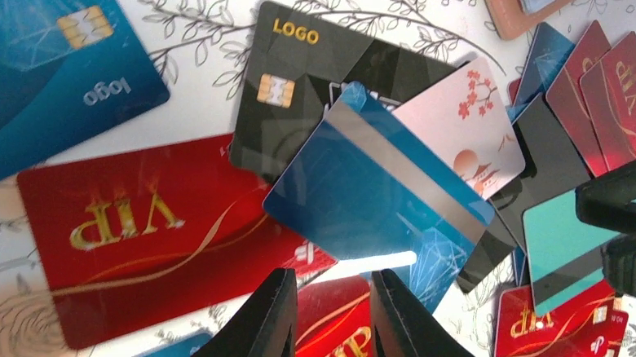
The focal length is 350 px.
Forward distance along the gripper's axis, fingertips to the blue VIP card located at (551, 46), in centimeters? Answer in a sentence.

Depth-wise, along the approach, the blue VIP card located at (551, 46) lies in front of the fingers by 9.8 cm.

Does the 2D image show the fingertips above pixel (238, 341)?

Yes.

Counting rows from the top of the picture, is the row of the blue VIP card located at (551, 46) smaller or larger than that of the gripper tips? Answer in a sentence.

The row number is smaller for the blue VIP card located at (551, 46).

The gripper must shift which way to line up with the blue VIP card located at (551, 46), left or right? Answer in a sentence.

For alignment with the blue VIP card located at (551, 46), the direction of travel is right.

